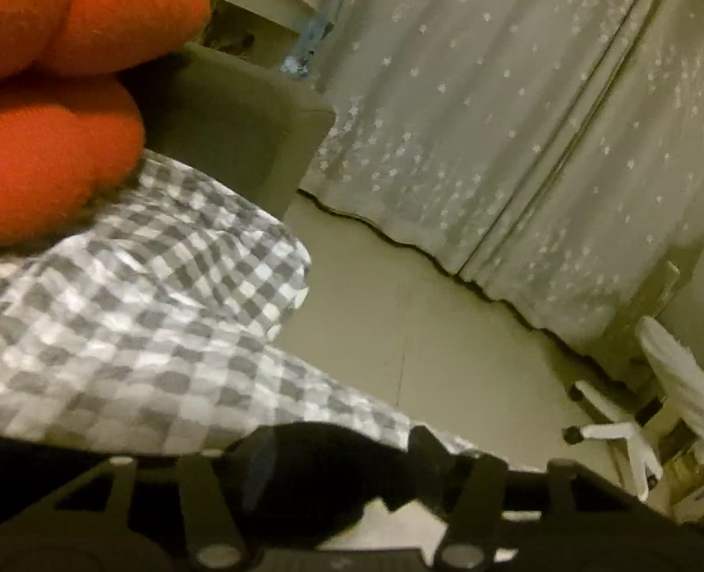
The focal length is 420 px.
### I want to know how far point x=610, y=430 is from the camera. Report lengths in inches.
About 45.3 inches from the camera.

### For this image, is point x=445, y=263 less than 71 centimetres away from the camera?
no

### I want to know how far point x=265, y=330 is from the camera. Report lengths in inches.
About 15.1 inches from the camera.

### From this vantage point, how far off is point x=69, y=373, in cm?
Somewhere near 16.9 centimetres.

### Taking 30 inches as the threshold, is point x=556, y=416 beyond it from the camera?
yes

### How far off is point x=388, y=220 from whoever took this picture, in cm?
It's about 167.7 centimetres away.

